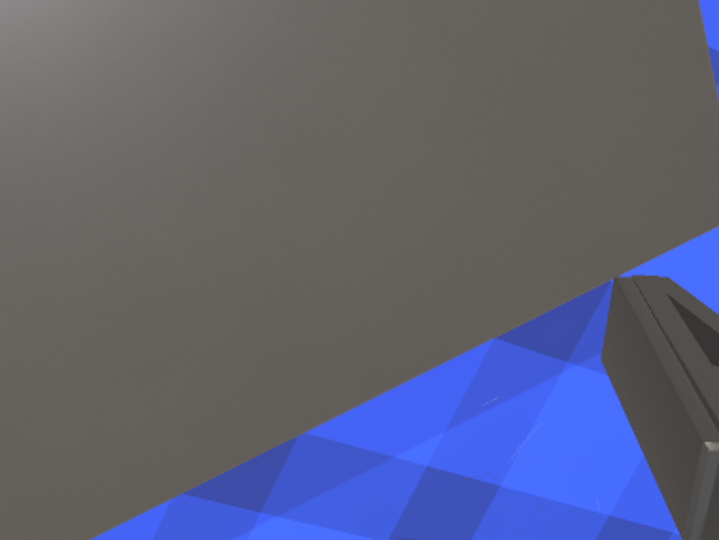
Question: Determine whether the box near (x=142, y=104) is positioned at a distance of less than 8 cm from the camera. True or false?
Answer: False.

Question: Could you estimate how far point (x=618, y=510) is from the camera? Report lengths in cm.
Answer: About 27.2 cm from the camera.

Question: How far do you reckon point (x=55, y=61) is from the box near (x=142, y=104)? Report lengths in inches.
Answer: Around 0.5 in, point to point.

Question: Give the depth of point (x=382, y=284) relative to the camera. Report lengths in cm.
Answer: Somewhere near 17.6 cm.

